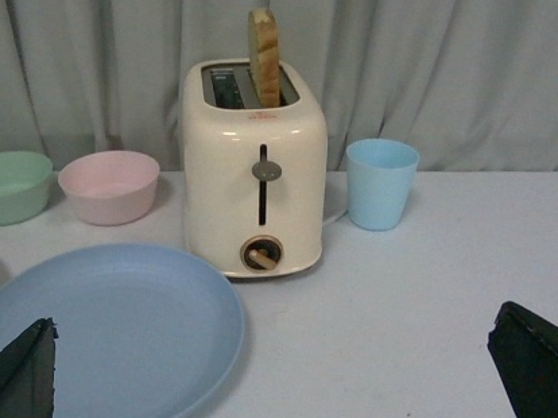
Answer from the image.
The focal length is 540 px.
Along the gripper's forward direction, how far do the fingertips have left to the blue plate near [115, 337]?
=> 259 mm.
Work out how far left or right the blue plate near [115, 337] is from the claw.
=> 87 mm to the left.
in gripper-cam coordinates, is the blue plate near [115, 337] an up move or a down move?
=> Down.
